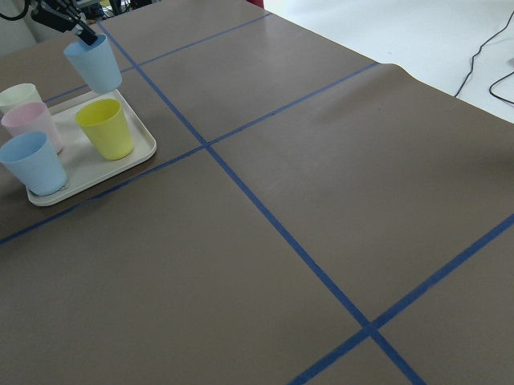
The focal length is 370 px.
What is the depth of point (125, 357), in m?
0.402
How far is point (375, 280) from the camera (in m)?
0.424
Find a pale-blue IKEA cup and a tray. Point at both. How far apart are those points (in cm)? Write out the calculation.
Pale-blue IKEA cup: at (93, 62), depth ≈ 63.9 cm
Tray: at (86, 168), depth ≈ 64.3 cm
Gap in the image plane ≈ 18.4 cm
Depth gap = 64.3 - 63.9 = 0.4 cm
Straight-line distance = sqrt(gap in the image plane^2 + depth gap^2) = sqrt(18.4^2 + 0.4^2) = 18.4 cm
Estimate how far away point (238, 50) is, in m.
0.888
